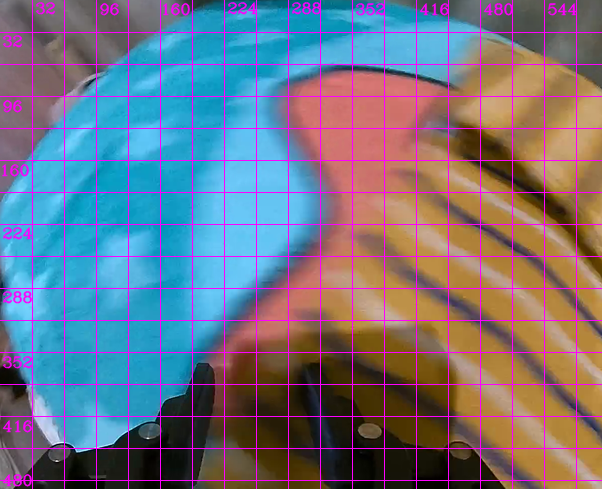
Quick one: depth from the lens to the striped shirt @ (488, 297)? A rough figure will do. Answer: 103 mm
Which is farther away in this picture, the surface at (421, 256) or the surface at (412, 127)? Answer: the surface at (412, 127)
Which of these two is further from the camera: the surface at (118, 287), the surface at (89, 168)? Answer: the surface at (89, 168)
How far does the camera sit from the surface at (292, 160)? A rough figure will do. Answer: 158 mm
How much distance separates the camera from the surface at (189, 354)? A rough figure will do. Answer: 120 mm
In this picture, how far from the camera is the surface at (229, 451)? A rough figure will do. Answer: 96 mm
